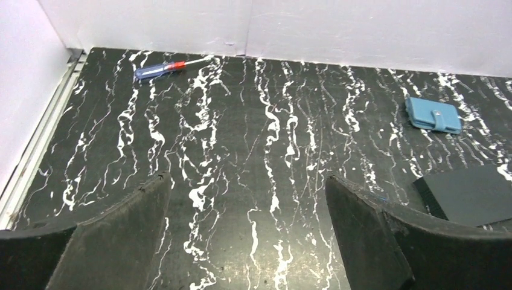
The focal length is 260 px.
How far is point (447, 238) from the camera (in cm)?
5.9
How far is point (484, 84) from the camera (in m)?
0.665
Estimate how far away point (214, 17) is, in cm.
53.5
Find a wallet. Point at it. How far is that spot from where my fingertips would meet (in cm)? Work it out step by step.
Where the fingertips would meet: at (247, 178), depth ≈ 14.9 cm
Wallet: at (432, 115), depth ≈ 55.4 cm
Forward = object depth - fingertip depth = 55.4 - 14.9 = 40.5 cm
Right of the fingertips ≈ 39.1 cm
Down from the fingertips ≈ -8.7 cm
Distance = sqrt(forward^2 + right^2 + down^2) = sqrt(40.5^2 + 39.1^2 + (-8.7)^2) = 57.0 cm
